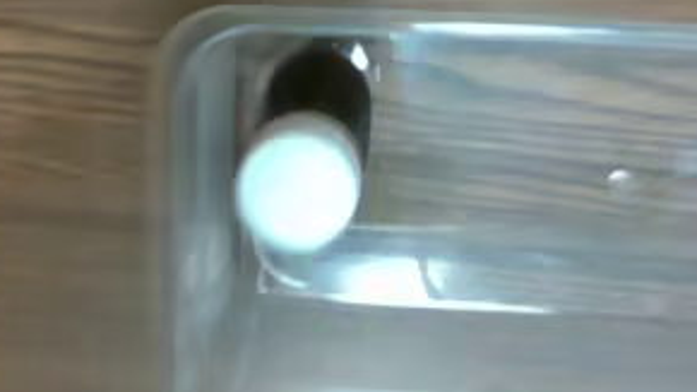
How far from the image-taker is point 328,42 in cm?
28.9

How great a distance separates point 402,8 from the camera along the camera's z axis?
0.941 ft

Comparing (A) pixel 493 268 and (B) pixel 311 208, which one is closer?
(B) pixel 311 208

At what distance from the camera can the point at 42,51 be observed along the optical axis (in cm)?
28.7

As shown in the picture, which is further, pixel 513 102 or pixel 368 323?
pixel 368 323

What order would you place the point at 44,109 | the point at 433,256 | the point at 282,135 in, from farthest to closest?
the point at 433,256 > the point at 44,109 > the point at 282,135

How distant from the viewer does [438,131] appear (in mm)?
300

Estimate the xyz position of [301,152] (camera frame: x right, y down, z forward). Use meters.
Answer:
(-0.011, -0.010, 0.181)

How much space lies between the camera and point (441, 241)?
314 millimetres

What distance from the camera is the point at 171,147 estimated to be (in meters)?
0.300

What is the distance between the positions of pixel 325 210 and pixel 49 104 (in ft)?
0.515

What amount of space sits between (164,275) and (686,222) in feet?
0.688

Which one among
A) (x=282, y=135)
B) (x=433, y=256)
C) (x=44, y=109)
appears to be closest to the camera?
(x=282, y=135)

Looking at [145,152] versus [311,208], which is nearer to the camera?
[311,208]

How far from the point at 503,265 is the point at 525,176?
3.8 centimetres

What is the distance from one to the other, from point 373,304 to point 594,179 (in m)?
0.100

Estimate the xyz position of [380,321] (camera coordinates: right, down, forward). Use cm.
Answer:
(1.3, 5.2, 32.4)

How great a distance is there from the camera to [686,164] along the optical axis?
0.307 metres

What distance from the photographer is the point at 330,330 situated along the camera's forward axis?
324mm

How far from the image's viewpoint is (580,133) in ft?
0.991

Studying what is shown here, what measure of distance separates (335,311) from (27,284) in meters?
0.127

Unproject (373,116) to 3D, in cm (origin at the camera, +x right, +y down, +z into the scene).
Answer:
(0.9, -3.0, 29.8)

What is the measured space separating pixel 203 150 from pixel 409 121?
3.14 inches
